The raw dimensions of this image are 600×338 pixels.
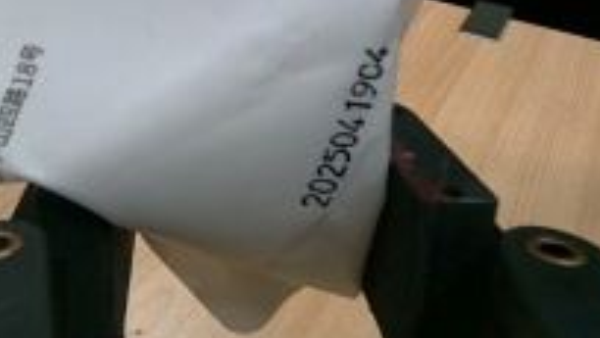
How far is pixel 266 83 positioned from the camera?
7.5 centimetres

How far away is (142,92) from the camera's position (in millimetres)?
72

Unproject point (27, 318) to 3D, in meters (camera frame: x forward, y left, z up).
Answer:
(0.057, 0.025, -0.014)

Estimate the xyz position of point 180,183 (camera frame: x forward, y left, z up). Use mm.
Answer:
(76, 14, -2)

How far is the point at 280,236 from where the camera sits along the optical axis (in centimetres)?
8.3

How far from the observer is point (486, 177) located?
271 mm

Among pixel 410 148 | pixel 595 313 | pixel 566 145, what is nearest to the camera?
pixel 595 313

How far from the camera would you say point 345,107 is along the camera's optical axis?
3.09 inches

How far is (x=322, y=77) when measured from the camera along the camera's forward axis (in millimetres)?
76

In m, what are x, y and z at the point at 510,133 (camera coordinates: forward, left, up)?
(0.298, -0.089, 0.016)

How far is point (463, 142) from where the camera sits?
288mm

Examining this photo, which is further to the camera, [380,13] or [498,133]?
[498,133]

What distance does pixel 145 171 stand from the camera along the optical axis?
0.074 metres

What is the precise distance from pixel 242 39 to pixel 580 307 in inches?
1.72

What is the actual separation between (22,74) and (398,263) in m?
0.052

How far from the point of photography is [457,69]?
338 mm

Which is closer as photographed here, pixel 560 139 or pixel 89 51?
pixel 89 51

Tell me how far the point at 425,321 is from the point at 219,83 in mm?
38

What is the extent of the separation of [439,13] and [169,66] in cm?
33.8

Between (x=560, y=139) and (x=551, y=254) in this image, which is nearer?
(x=551, y=254)

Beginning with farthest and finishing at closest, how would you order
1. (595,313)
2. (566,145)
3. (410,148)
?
(566,145)
(410,148)
(595,313)

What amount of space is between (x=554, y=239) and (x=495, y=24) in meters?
0.320

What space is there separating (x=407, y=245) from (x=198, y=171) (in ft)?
0.089
